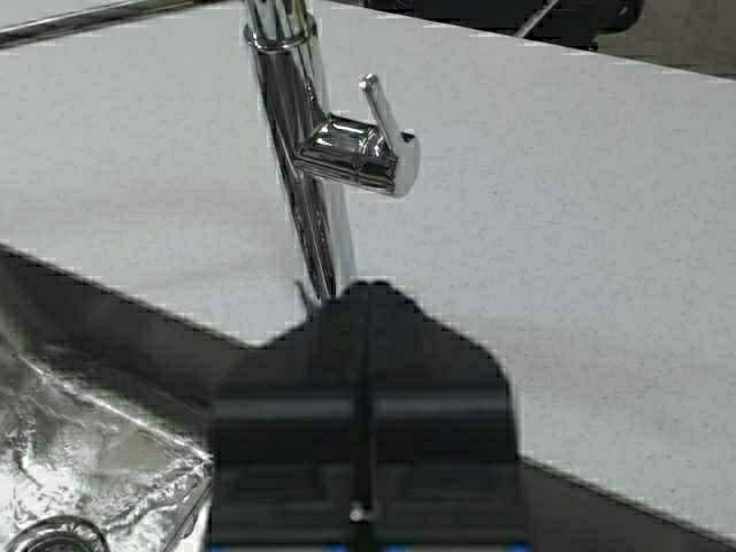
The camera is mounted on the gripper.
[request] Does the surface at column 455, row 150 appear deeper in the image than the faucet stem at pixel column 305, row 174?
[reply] Yes.
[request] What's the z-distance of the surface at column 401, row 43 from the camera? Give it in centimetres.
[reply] The surface at column 401, row 43 sits about 79.2 centimetres away.
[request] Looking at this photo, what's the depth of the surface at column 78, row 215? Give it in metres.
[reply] Maybe 0.654 metres.
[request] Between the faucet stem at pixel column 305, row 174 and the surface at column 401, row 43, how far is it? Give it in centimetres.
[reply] Approximately 39.8 centimetres.
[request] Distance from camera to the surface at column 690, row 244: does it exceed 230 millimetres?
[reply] Yes.
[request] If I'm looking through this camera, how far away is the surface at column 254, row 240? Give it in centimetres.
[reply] I'd say 62.0 centimetres.
